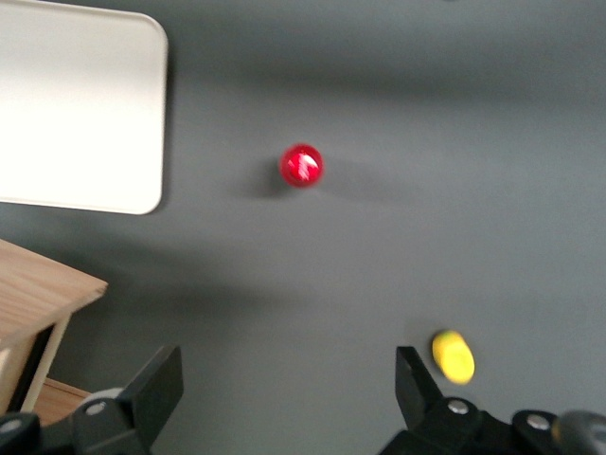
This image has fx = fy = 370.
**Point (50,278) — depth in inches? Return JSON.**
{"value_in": 13.8}

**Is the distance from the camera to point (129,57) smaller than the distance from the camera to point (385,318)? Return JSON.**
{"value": true}

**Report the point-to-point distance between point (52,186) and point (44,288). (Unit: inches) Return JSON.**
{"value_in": 10.3}

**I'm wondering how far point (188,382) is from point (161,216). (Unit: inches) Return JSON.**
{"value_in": 10.7}

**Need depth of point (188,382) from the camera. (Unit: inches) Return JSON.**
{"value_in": 23.1}

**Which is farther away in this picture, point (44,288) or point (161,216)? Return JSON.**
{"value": "point (161,216)"}

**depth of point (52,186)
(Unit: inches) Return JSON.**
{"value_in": 20.6}

